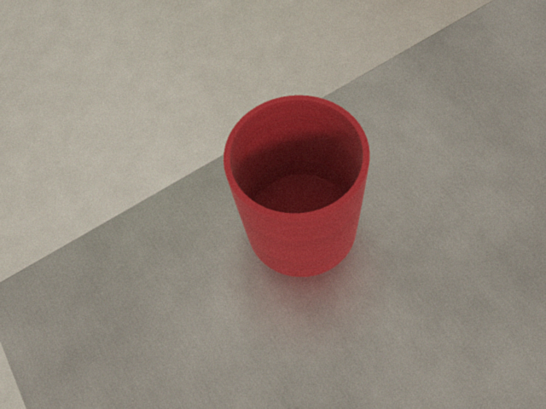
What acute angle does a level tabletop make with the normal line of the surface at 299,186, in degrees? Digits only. 90
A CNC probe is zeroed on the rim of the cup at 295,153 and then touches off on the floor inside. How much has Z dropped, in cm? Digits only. 6.2
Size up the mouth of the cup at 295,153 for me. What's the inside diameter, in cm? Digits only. 5.4
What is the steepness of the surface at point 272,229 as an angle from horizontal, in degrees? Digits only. 89
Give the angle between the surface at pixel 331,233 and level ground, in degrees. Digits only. 89
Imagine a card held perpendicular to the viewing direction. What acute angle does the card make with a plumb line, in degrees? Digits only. 63
